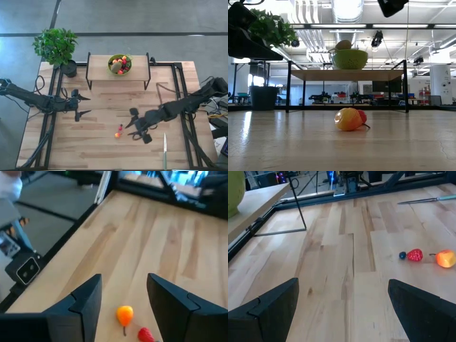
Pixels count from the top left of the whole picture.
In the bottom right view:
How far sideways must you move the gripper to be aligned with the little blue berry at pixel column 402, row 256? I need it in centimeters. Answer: right: 13.1
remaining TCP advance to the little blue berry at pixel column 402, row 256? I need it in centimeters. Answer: 18.8
